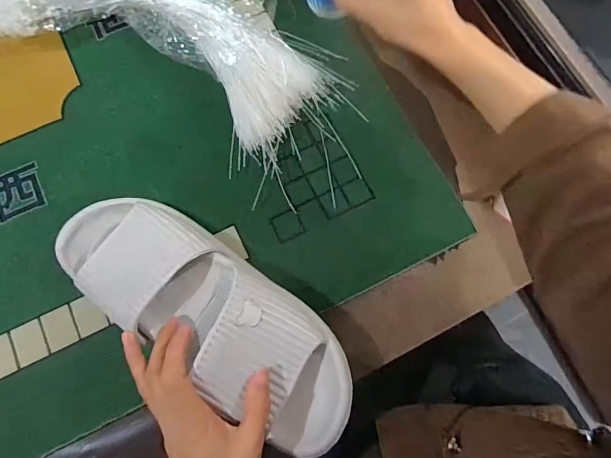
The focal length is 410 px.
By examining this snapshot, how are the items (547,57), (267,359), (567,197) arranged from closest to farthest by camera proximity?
(567,197)
(267,359)
(547,57)

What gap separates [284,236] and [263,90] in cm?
16.2

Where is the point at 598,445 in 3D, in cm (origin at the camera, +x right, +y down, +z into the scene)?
(19.6, 14.4, 28.4)

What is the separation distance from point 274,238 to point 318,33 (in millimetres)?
260

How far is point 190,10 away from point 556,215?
0.416 metres

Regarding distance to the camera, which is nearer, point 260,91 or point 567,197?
point 567,197

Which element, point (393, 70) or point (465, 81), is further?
point (393, 70)

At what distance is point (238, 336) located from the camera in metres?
0.336

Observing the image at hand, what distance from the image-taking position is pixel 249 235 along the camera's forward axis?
435 millimetres

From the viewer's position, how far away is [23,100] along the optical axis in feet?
1.636

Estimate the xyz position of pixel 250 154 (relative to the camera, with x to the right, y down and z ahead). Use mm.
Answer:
(-60, -82, 441)

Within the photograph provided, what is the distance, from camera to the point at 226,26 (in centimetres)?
43.4

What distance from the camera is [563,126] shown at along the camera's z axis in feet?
0.936

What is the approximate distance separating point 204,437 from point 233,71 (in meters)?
0.356

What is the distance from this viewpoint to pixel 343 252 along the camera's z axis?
436 mm

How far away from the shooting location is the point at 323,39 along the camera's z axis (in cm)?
48.5

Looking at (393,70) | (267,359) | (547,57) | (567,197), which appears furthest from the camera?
(393,70)

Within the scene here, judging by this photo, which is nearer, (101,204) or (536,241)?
(536,241)

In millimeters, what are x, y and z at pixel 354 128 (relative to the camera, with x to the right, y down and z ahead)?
(56, -115, 459)

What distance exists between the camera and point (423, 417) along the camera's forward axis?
38.8cm

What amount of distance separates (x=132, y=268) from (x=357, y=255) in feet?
0.732

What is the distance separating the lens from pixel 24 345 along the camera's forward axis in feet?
1.355

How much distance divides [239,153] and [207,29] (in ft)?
0.475
